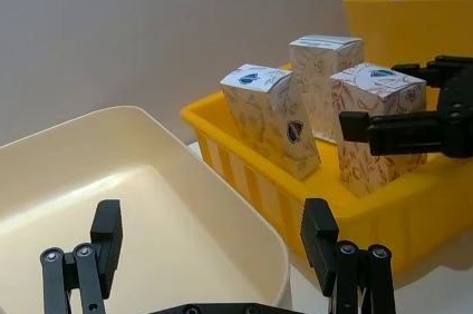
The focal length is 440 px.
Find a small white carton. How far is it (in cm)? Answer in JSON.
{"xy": [263, 98], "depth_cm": 34.8}
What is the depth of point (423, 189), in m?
0.241
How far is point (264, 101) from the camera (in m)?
0.349
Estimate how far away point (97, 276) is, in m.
0.147
